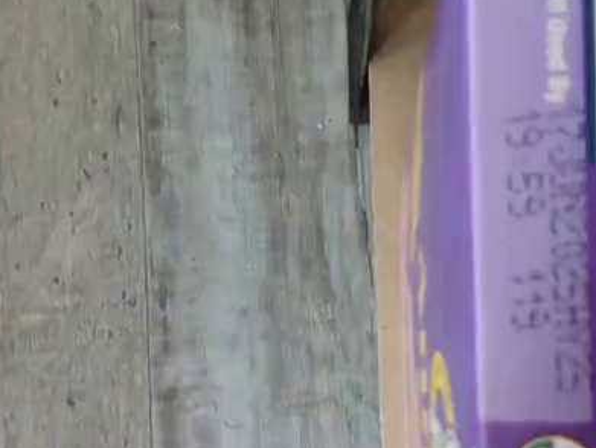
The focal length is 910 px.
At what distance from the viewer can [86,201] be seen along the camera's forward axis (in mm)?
377

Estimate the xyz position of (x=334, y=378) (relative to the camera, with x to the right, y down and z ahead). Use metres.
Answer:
(0.015, 0.062, 0.368)

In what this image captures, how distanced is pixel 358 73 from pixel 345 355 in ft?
0.372

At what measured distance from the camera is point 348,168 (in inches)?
14.79

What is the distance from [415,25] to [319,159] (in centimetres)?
8.7

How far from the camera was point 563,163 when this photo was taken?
0.324 ft

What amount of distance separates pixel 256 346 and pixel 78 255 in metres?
0.080

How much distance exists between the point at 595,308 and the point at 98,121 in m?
0.308

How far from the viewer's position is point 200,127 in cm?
37.8

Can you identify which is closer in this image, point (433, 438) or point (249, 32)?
point (433, 438)

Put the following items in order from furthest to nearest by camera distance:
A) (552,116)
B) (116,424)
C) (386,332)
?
(116,424)
(386,332)
(552,116)

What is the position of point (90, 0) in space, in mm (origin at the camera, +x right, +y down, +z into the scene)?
(-83, -90, 384)

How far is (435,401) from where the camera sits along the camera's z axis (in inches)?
5.41

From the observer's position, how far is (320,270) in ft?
1.222

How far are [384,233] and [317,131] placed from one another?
0.090 meters

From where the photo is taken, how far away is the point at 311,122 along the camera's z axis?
37.8 centimetres

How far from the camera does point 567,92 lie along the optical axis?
0.099 metres

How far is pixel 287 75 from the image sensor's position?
1.245ft

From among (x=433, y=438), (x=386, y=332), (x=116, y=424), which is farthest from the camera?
(x=116, y=424)

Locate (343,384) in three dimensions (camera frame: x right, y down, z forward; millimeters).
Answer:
(18, 65, 368)

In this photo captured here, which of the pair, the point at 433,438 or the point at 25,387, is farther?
the point at 25,387

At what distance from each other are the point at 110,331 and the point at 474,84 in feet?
0.960

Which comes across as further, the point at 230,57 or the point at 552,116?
the point at 230,57
